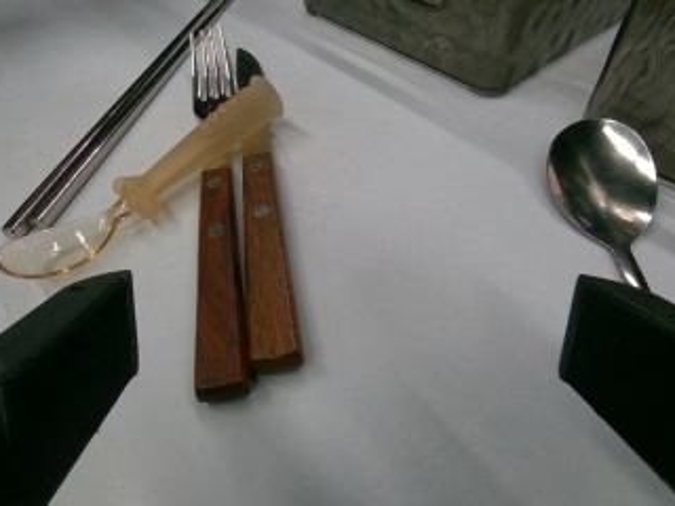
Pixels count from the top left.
Relative to the camera, is the spot at (365,39) farther off than the spot at (433,410)? True or false?
=> True
What's the straight distance from the spot at (365,39) over to the spot at (519,36)?
=> Looks like 9.2 cm.
Is the spot at (610,287) nearer to the camera than the spot at (368,289), or the other way round?
=> The spot at (610,287) is in front.
Between the spot at (197,53) and the spot at (519,36), which is at greater depth?
=> It's the spot at (197,53).
How far is the spot at (418,211) from me, looking through this camera?
=> Roughly 17.8 cm from the viewpoint.
Distance, the spot at (610,287) to the spot at (197,53)?
=> They're about 25.6 cm apart.
Any idea how far the spot at (433,410) is from the spot at (418,211)?
=> 7.7 cm
